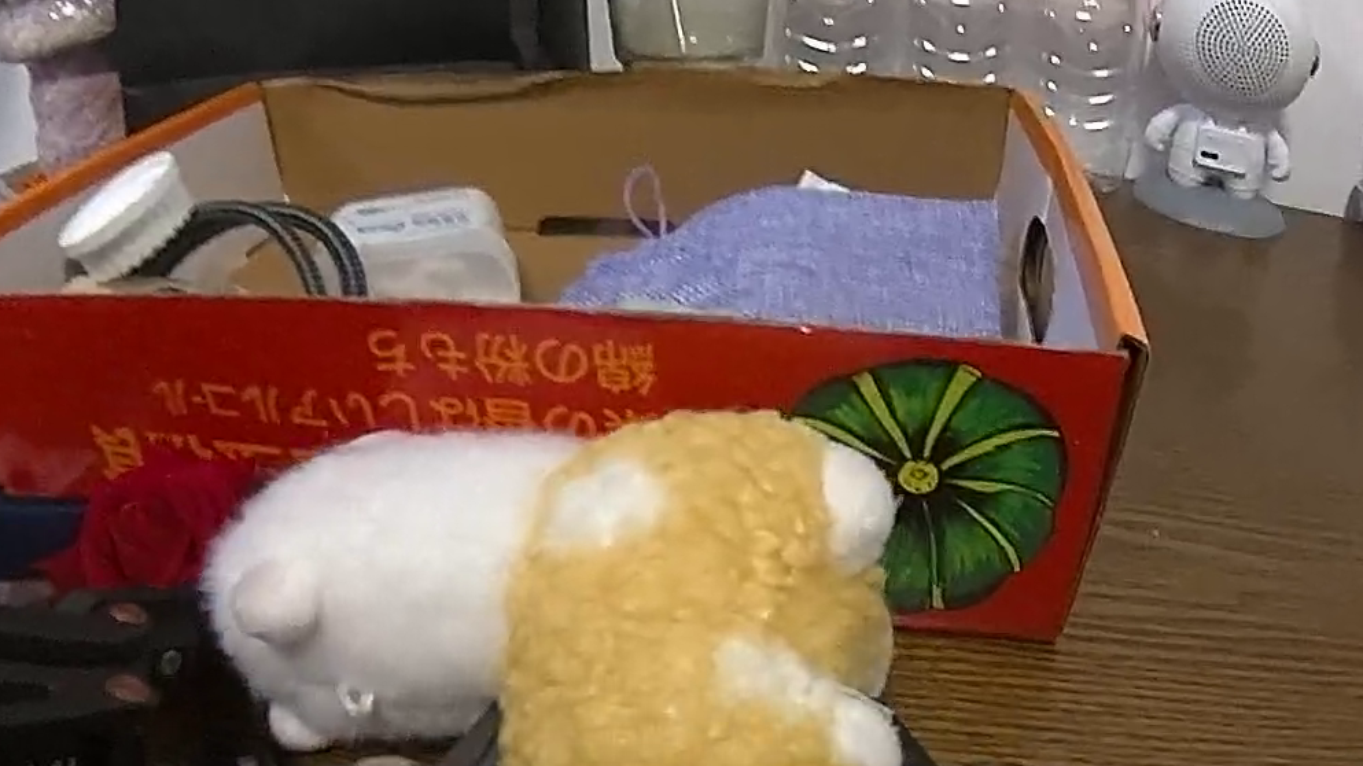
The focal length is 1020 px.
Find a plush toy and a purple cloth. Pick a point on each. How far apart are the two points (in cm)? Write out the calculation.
Plush toy: pixel (666, 597), depth ≈ 12.4 cm
Purple cloth: pixel (887, 262), depth ≈ 29.4 cm
Gap across the image ≈ 10.0 cm
Depth gap = 29.4 − 12.4 = 17.0 cm
Total distance = √(gap across the image² + depth gap²) = √(10.0² + 17.0²) = 19.7 cm
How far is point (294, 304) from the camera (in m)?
0.191
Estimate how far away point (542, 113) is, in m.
0.386
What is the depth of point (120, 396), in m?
0.217
